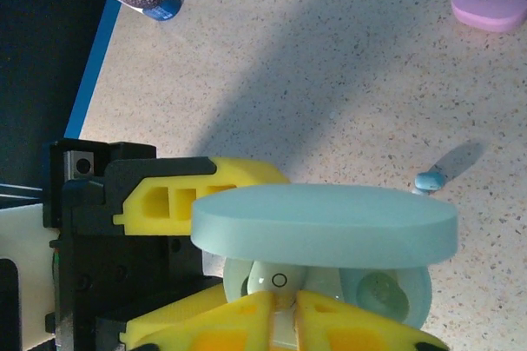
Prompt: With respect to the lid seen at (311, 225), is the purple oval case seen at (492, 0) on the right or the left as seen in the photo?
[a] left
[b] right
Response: b

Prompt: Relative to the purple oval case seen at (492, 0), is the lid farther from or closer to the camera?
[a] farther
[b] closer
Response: b

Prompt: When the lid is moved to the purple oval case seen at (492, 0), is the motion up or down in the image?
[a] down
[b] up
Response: b

